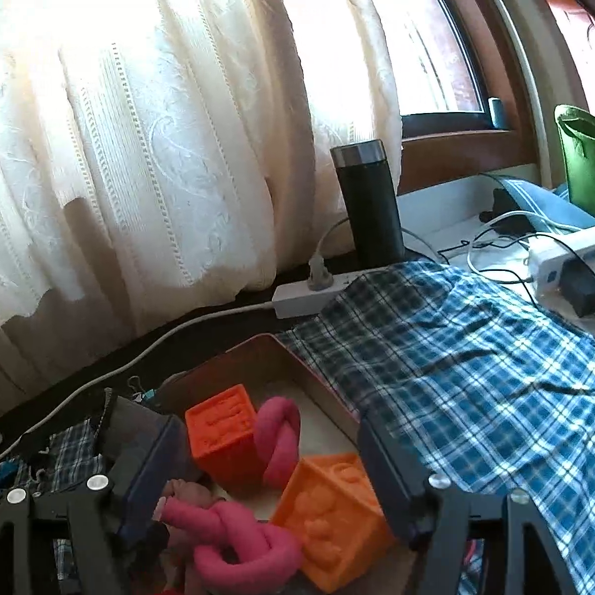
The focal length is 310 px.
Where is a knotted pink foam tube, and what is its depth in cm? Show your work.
Pixel: (278, 423)
Endpoints: (254, 441), (298, 444)
Apparent span = √((298 − 254)² + (444 − 441)²) = 44 px
Physical span ≈ 2.8 cm
Distance = focal length × physical span ÷ apparent span = 310 × 2.8 ÷ 44 = 19.7 cm
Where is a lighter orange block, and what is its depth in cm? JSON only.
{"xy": [327, 506], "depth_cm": 12.5}
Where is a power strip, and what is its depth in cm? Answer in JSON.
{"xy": [294, 299], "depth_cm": 38.5}
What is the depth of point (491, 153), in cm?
55.4
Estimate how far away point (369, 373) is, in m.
0.26
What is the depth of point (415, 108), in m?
0.57
